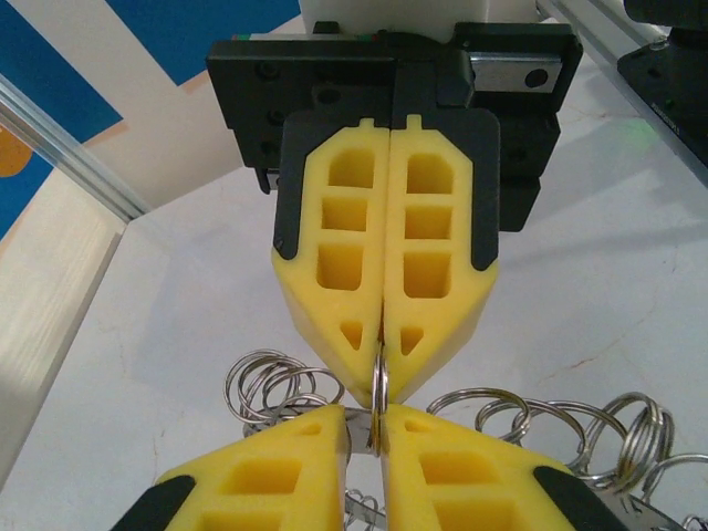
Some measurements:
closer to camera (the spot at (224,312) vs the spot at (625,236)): the spot at (625,236)
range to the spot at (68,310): 63.5 cm
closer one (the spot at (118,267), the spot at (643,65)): the spot at (643,65)
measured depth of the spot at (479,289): 9.6 cm
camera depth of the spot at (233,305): 46.9 cm
